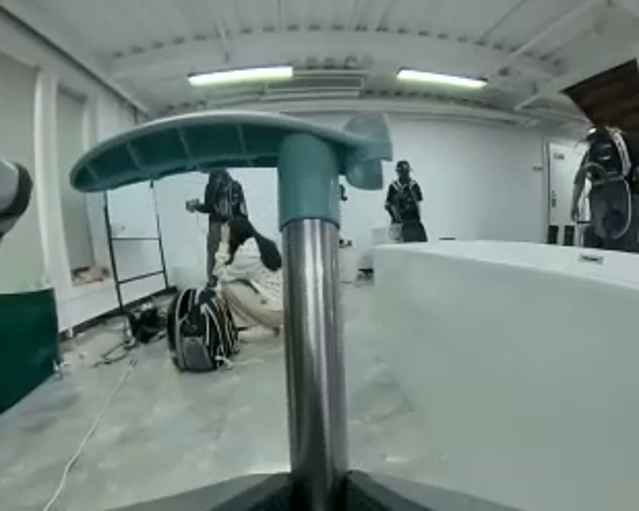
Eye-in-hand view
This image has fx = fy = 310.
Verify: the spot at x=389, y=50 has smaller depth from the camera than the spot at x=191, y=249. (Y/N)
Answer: Y
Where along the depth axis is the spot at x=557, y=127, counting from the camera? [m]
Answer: 5.07
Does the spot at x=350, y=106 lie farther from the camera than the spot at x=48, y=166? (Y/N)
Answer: Y
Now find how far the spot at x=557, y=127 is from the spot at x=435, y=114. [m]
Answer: 2.66
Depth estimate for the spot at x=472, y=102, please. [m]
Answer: 4.67
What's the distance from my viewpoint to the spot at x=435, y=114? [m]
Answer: 4.79
